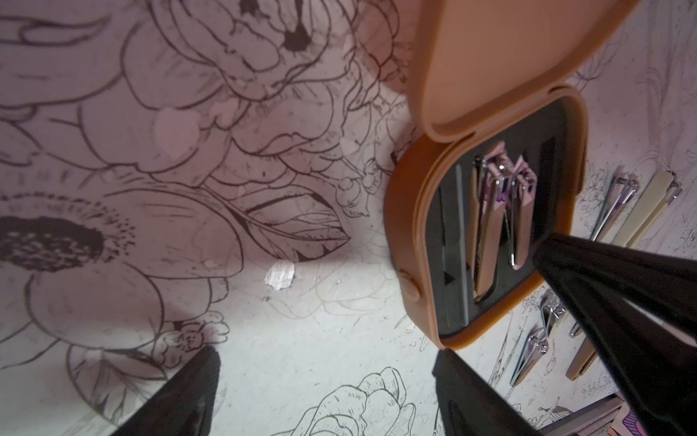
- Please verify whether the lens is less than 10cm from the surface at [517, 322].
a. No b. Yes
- a.
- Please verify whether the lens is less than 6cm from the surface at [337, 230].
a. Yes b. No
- b.
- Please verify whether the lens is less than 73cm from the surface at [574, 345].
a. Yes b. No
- a.
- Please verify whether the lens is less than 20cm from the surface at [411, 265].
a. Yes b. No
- a.
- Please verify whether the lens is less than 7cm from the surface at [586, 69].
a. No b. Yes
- a.
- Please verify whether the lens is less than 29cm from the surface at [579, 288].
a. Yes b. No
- a.
